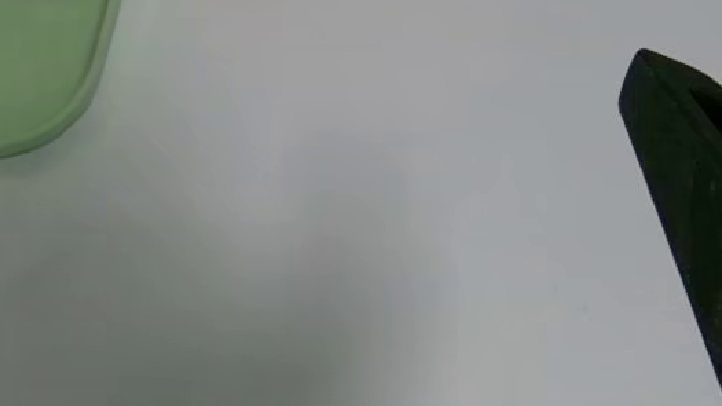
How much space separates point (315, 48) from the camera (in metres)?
0.285

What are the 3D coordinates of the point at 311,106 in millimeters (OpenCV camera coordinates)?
(-16, -30, 278)

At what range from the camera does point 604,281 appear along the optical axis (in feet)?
0.882

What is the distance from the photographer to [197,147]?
269mm

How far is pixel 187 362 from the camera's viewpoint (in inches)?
9.75

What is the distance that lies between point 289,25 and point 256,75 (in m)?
0.021

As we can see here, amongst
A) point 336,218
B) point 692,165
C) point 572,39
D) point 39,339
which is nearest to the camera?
point 692,165

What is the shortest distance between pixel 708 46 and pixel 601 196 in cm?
6.5

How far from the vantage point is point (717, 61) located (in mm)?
299

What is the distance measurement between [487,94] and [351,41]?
0.148 feet

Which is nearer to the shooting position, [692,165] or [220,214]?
[692,165]

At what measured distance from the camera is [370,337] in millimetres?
256

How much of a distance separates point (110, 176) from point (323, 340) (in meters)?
0.079

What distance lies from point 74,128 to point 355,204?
89 millimetres

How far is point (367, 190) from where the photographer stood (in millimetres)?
271

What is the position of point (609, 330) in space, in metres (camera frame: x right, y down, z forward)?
(0.066, 0.034, 0.264)

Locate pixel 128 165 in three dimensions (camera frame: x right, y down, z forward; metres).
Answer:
(-0.071, -0.011, 0.265)

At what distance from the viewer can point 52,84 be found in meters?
0.270

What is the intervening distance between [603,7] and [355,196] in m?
0.105

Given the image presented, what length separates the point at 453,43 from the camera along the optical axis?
29.1cm

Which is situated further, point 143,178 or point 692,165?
point 143,178

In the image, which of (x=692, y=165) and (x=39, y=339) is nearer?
(x=692, y=165)

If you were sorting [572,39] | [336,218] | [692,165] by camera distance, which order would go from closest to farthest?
[692,165] < [336,218] < [572,39]
